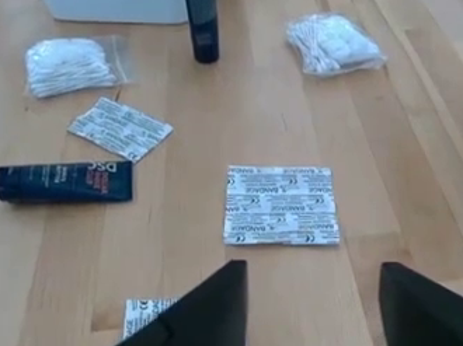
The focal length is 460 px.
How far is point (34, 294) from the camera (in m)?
0.323
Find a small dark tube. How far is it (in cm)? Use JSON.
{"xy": [89, 181], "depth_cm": 37.4}
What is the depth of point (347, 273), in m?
0.337
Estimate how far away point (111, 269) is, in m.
0.336
